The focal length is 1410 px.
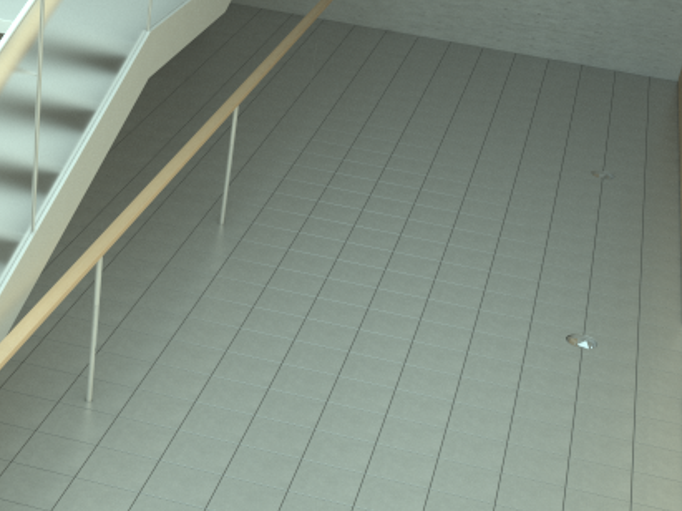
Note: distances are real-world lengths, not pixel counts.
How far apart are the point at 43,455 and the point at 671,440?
3385mm

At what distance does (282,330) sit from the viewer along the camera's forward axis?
8.31 m

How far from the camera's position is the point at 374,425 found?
293 inches

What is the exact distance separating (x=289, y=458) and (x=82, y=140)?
71.9 inches

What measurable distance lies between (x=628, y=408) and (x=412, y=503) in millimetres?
1809

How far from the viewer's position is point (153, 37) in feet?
24.6

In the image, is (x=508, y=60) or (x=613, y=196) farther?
(x=508, y=60)

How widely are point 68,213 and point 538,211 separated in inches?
195

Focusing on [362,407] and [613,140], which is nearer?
[362,407]

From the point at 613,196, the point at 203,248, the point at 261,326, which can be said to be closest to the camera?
the point at 261,326

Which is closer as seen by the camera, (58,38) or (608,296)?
(58,38)

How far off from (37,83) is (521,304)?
4.14 metres

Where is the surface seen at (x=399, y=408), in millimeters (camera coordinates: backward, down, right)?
(-7644, 822, 313)

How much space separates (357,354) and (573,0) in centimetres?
734

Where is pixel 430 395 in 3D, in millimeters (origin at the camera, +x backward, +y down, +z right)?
(-7842, 771, 491)

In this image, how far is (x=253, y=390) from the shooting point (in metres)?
7.58

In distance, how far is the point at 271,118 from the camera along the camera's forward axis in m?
11.9

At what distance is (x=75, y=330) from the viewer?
791 cm

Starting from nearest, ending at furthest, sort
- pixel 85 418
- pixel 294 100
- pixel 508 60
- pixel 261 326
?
pixel 85 418 < pixel 261 326 < pixel 294 100 < pixel 508 60

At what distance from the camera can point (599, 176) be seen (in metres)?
11.7

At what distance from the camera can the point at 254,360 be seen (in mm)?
7905

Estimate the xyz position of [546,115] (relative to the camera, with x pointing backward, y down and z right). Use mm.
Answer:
(-13052, -1151, 1751)

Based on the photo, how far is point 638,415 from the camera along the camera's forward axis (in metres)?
8.01
